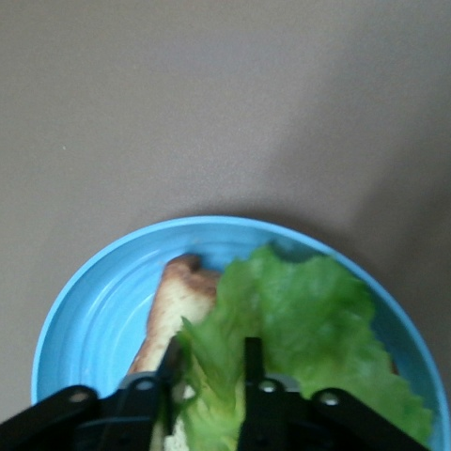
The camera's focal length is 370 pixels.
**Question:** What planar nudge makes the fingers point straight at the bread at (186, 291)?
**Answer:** Left by 1.4 centimetres, up by 3.1 centimetres.

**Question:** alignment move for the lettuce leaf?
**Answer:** Right by 3.7 centimetres, up by 2.9 centimetres.

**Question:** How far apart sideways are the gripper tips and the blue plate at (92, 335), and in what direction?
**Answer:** Left by 7.5 centimetres.

